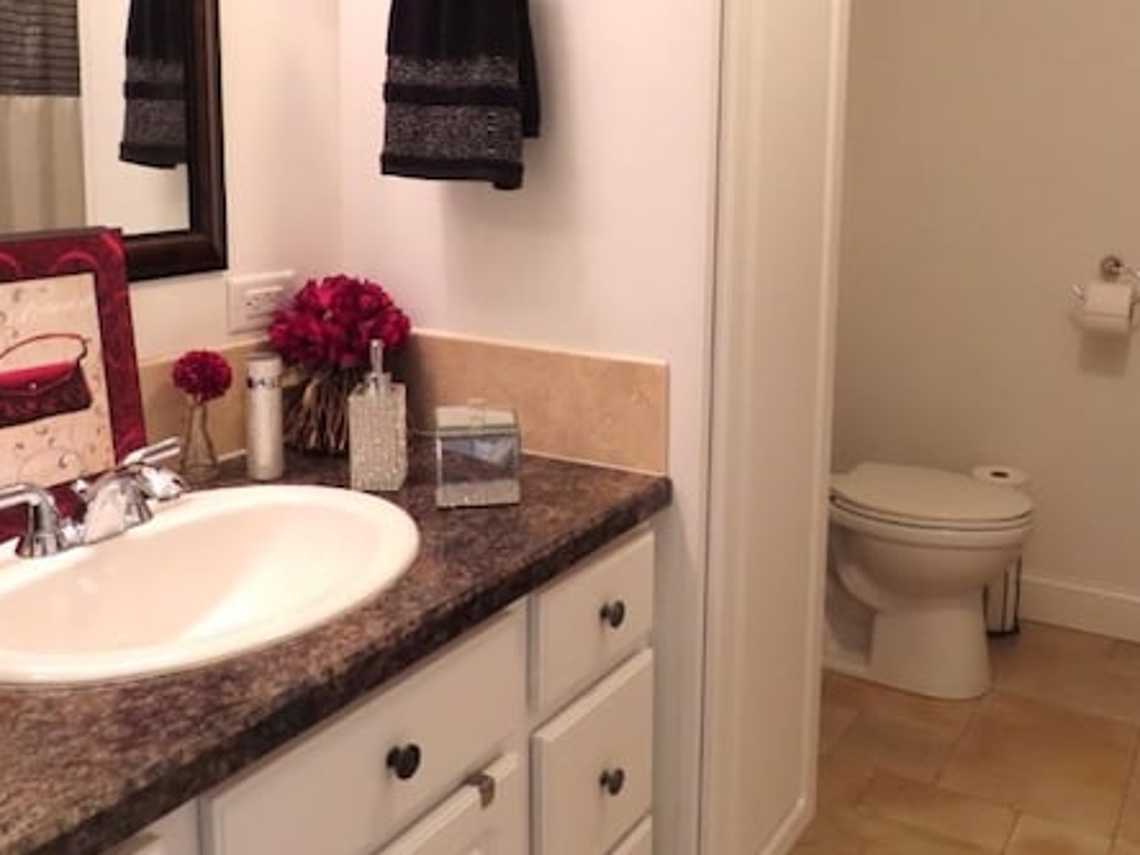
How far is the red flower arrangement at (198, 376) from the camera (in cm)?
152.3
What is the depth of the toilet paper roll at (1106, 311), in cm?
289.3
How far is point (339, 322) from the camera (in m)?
1.677
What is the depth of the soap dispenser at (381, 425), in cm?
153.1
